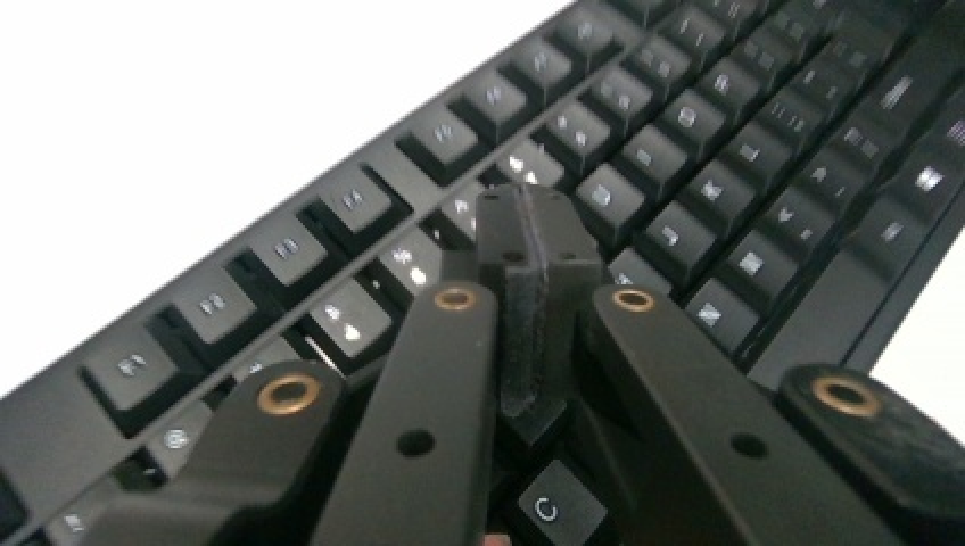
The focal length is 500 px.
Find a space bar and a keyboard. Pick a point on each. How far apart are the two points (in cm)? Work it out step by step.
Space bar: pixel (815, 337), depth ≈ 11.4 cm
Keyboard: pixel (652, 210), depth ≈ 12.7 cm
Gap across the image ≈ 4.6 cm
Depth gap = 12.7 - 11.4 = 1.3 cm
Straight-line distance = √(gap across the image² + depth gap²) = √(4.6² + 1.3²) = 4.8 cm
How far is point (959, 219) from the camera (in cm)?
13.6
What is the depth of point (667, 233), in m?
0.12
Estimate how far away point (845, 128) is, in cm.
13.9
